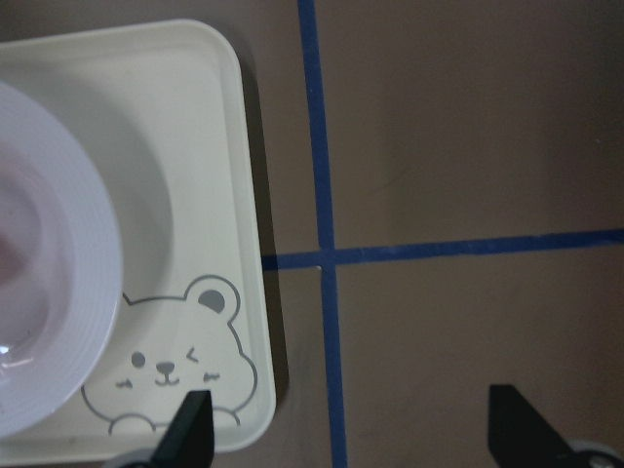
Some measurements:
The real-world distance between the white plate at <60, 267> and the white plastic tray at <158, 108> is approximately 0.121 meters.
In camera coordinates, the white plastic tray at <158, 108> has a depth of 0.287 meters.
